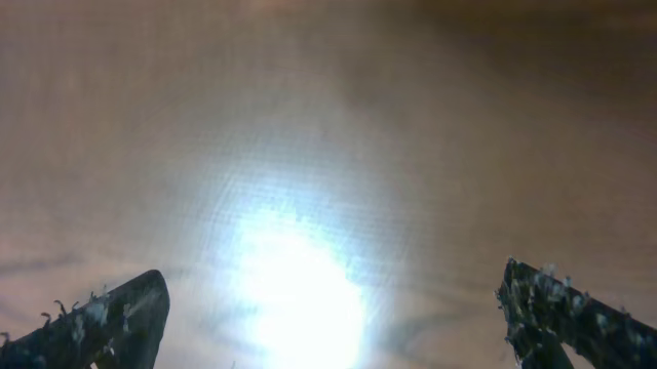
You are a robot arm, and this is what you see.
- the point at (25, 319) camera range: 0.268 meters
- the point at (23, 98) camera range: 0.219 meters
- the point at (228, 185) camera range: 0.218 meters
